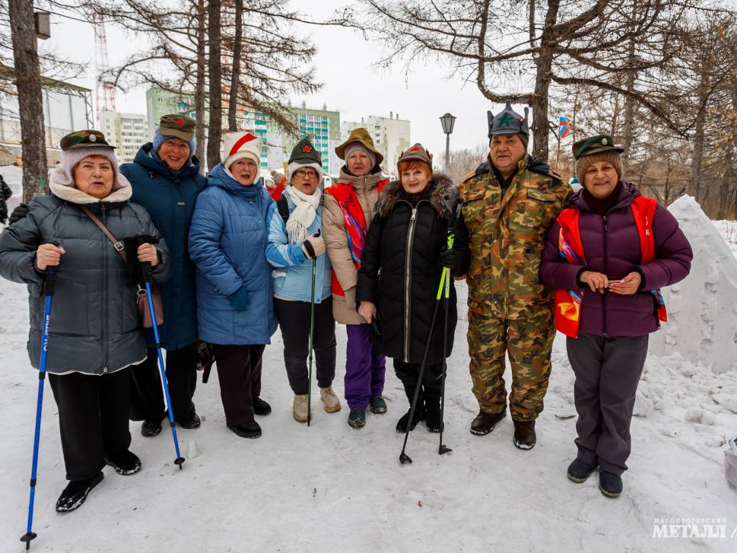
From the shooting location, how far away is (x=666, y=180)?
2262 centimetres

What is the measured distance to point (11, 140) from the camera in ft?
62.7

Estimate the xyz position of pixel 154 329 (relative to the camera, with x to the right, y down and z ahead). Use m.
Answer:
(-1.42, 0.35, 2.71)

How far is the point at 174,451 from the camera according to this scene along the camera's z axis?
3010 mm

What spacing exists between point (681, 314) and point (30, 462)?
5.87 meters

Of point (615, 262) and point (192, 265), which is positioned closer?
point (615, 262)

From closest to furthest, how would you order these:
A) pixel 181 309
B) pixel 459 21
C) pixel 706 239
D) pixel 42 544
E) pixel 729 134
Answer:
pixel 42 544 → pixel 181 309 → pixel 706 239 → pixel 459 21 → pixel 729 134

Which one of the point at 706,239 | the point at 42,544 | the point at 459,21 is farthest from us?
the point at 459,21

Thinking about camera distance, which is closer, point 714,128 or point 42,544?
point 42,544

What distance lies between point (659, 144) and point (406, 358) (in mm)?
21111

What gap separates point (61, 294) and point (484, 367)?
113 inches

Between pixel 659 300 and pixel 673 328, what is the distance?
2358 millimetres

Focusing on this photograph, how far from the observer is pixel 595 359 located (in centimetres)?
263

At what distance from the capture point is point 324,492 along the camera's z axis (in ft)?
8.50

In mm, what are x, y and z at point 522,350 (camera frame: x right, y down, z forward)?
(1113, 533, 2996)

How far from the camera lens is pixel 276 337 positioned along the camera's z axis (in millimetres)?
5579

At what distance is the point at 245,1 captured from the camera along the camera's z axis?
8.90 meters

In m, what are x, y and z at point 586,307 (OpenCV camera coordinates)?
(1.35, 0.19, 2.58)

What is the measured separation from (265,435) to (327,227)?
1.72m

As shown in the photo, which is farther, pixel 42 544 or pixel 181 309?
pixel 181 309

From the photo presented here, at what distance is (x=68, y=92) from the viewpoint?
836 cm

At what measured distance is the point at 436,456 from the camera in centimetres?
297

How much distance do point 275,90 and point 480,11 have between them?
5.18 meters
